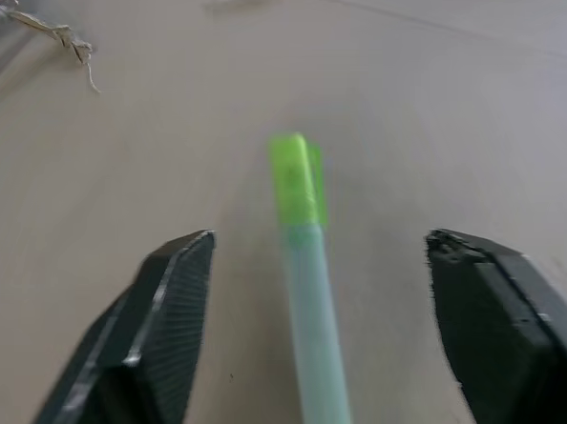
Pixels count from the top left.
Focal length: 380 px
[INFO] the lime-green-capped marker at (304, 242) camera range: 11 centimetres.
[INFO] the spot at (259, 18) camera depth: 19 centimetres.
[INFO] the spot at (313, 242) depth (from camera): 11 centimetres.
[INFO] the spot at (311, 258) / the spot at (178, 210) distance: 6 centimetres.
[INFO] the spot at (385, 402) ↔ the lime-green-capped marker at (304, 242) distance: 5 centimetres.
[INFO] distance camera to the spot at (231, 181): 14 centimetres.
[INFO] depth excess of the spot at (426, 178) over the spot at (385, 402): 3 centimetres.
